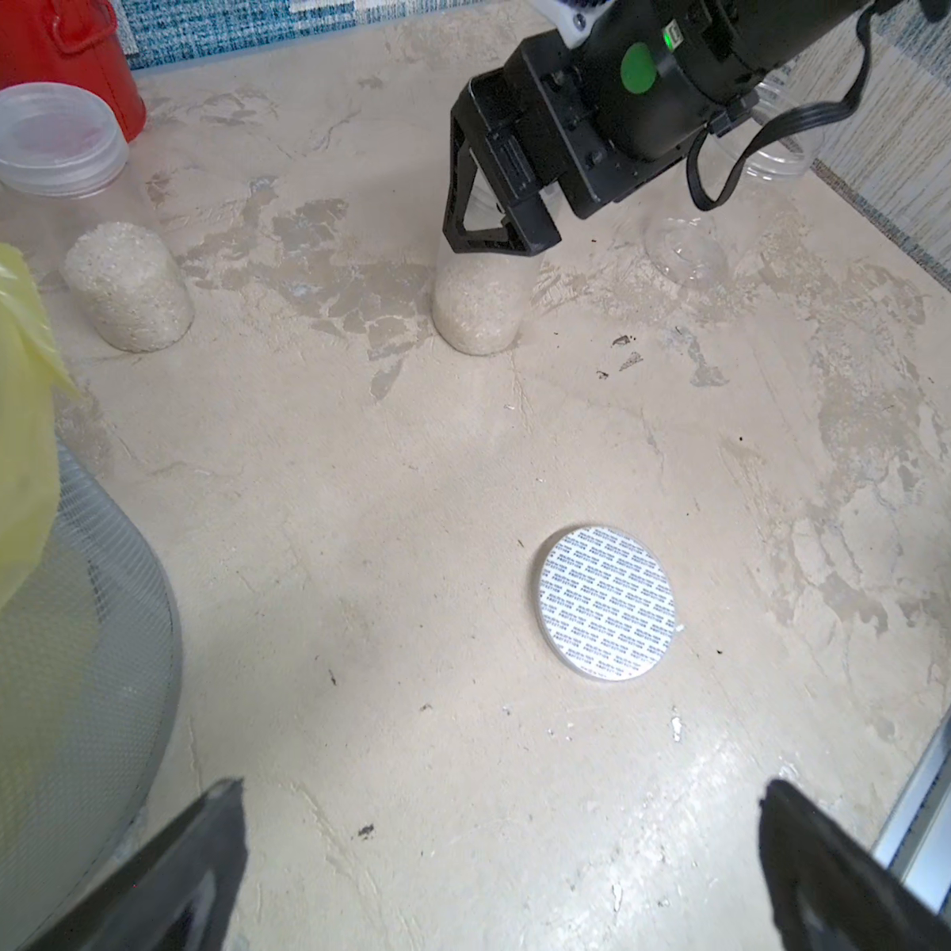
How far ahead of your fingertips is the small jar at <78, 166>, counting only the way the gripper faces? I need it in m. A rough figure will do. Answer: 0.23 metres
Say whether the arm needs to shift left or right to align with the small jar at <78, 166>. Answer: left
